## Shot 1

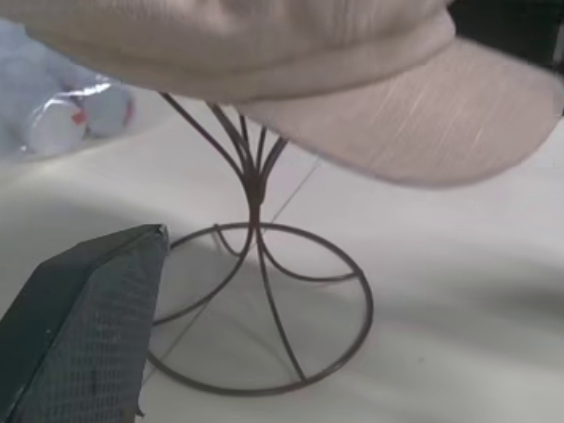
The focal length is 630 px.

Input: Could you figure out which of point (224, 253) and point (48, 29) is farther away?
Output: point (224, 253)
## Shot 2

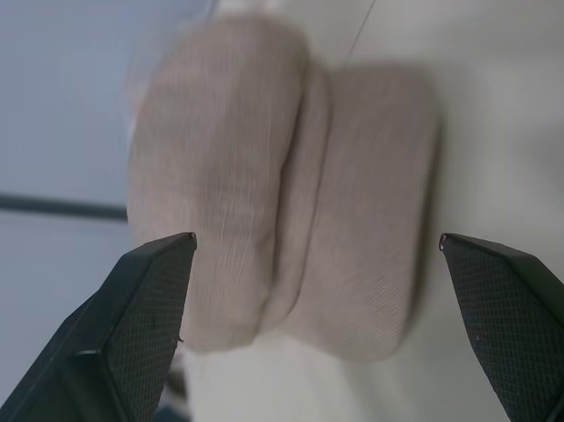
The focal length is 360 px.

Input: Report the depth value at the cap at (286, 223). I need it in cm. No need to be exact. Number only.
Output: 19
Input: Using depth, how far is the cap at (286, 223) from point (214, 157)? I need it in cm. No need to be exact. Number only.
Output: 5
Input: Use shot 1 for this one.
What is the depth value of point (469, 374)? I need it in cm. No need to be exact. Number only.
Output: 34
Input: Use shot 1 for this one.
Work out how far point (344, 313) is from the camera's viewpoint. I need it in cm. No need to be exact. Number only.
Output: 38
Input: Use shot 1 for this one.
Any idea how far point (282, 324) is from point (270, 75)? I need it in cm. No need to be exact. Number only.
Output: 19
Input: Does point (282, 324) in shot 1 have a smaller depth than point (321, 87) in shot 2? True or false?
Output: False.
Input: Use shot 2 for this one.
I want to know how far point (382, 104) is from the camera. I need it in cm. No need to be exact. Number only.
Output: 17
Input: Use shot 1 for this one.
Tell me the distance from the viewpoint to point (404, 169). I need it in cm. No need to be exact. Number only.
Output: 23
